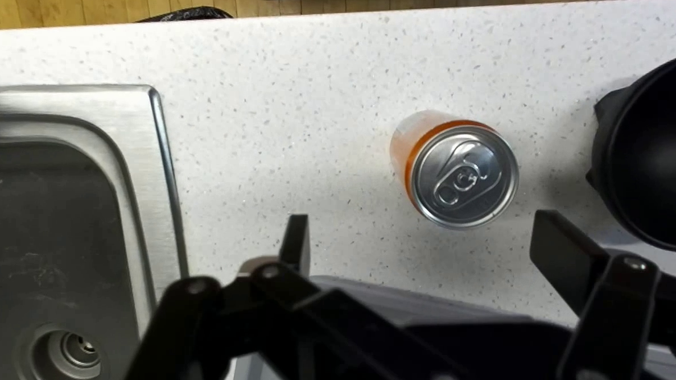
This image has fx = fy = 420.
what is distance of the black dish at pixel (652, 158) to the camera 28.2 cm
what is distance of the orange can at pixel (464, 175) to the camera 20.6 cm
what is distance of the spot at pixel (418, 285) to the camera 33.2 cm
